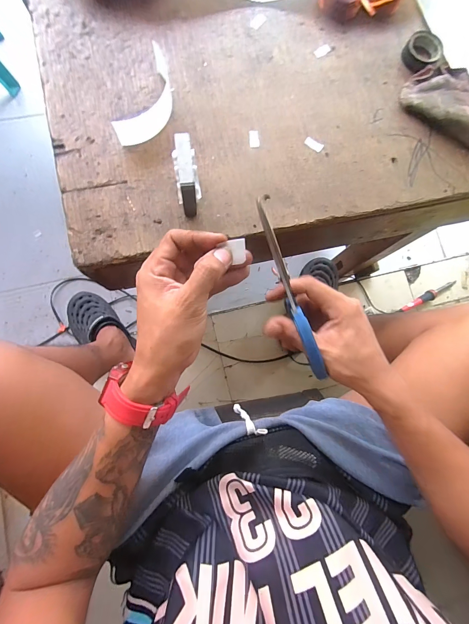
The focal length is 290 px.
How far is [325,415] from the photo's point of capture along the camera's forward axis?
17.21 inches

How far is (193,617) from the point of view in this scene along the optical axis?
0.224 metres

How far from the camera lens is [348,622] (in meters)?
0.215

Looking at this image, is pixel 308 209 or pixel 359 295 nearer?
pixel 308 209

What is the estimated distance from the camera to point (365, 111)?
37.3 cm

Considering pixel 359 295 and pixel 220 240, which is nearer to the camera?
pixel 220 240

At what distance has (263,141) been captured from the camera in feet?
1.162

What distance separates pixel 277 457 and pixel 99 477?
19.9cm

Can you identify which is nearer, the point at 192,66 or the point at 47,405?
the point at 47,405

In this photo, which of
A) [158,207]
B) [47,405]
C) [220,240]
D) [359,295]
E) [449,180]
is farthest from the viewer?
[359,295]

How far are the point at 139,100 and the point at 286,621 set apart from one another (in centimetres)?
53.6

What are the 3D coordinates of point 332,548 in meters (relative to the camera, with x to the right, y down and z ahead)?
(0.088, 0.214, 0.260)

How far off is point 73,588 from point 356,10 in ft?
2.363

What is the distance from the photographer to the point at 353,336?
10.69 inches

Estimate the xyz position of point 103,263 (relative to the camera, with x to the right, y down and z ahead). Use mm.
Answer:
(-145, -53, 318)

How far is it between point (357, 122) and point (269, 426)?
0.421 m

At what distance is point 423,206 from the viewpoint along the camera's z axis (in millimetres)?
368

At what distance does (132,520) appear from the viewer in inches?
12.80

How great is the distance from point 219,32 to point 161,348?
416 mm

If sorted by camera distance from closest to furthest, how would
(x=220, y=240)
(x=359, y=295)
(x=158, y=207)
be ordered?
1. (x=220, y=240)
2. (x=158, y=207)
3. (x=359, y=295)

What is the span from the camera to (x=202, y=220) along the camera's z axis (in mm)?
333

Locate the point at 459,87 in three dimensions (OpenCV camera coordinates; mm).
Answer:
(306, -306, 391)

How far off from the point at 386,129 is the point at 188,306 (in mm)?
362
